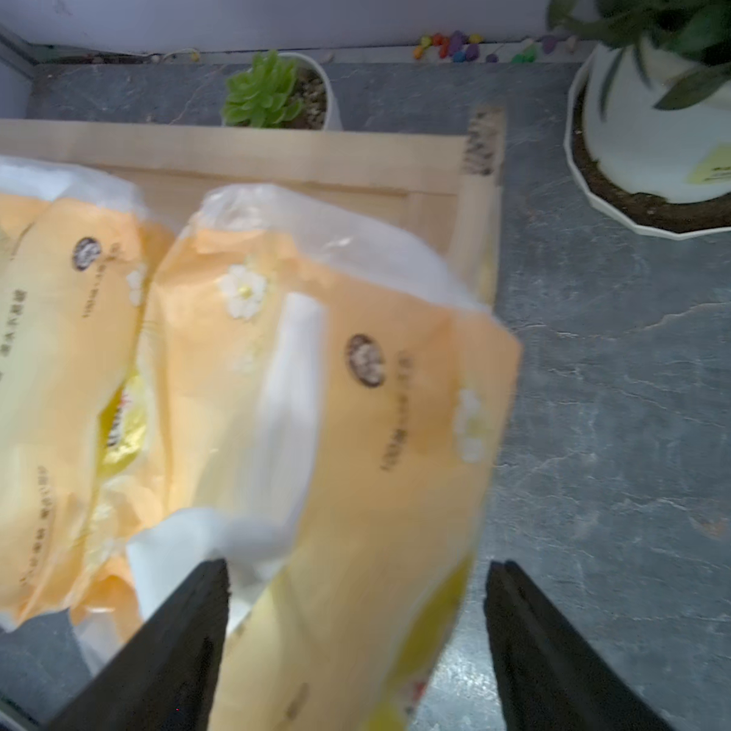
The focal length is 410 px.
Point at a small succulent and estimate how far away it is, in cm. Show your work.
Pixel: (258, 105)
Edge pixels: (228, 89), (293, 89)
Apparent size = 293 - 228 = 65 px
True size: about 4.7 cm
Distance = focal length * true size / apparent size = 410 * 4.7 / 65 = 29.6 cm
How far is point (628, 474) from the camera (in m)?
0.293
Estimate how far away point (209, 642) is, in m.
0.084
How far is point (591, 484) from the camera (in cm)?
30.0
